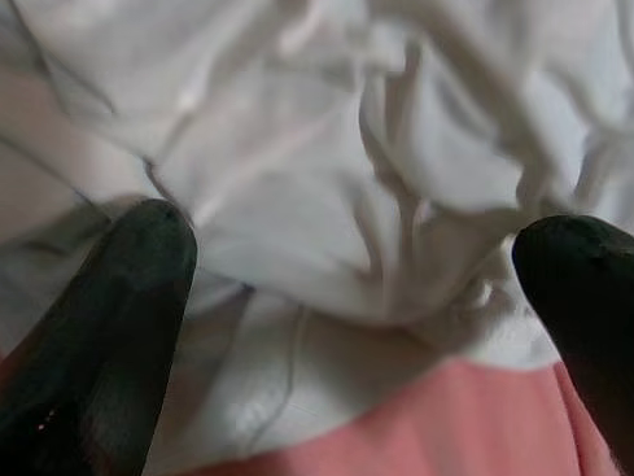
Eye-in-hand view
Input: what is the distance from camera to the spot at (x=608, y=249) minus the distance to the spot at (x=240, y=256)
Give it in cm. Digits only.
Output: -3
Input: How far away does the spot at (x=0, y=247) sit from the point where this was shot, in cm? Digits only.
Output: 10
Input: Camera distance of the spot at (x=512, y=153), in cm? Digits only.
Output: 10
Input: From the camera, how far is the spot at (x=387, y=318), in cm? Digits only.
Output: 11
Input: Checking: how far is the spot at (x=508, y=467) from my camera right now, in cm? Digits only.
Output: 12
